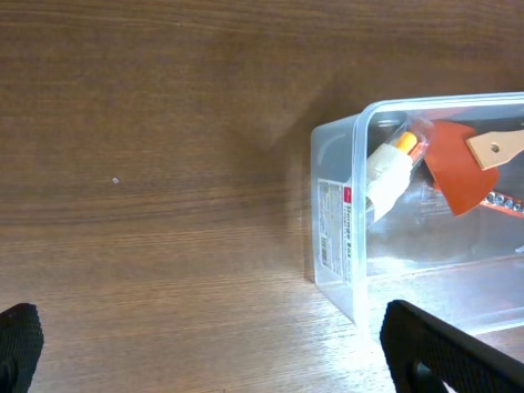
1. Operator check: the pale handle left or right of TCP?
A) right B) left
A)
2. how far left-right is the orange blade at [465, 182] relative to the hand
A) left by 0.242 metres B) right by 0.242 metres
B)
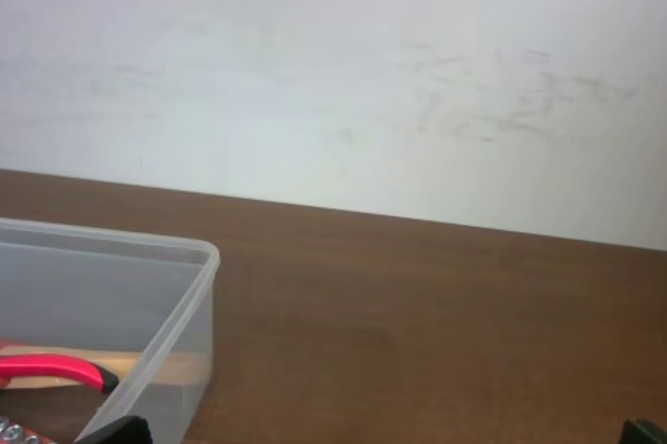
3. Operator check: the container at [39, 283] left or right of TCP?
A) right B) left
B)
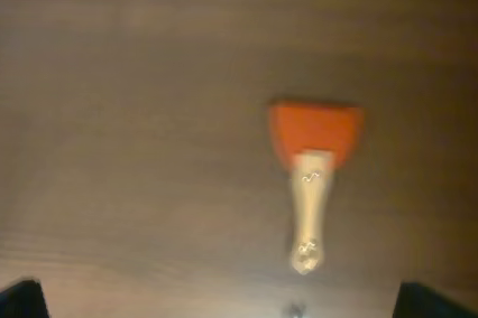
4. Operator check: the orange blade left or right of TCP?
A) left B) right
B)
